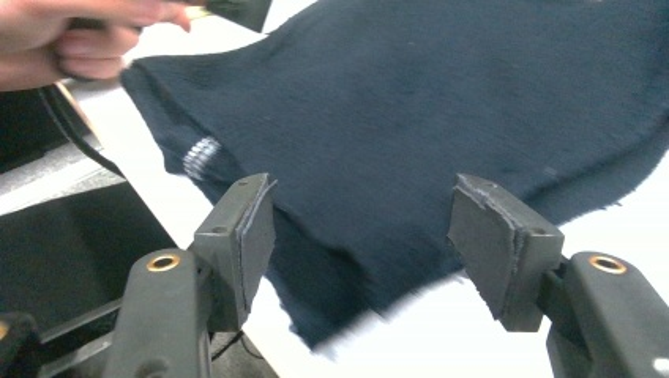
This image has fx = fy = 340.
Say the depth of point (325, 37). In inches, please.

9.9 inches.

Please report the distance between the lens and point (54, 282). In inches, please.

10.3 inches.

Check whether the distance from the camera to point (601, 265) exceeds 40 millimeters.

Yes.

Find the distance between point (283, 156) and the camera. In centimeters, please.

18.9 centimeters.

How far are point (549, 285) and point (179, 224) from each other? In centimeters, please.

16.3 centimeters.

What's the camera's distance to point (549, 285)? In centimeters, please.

6.8 centimeters.

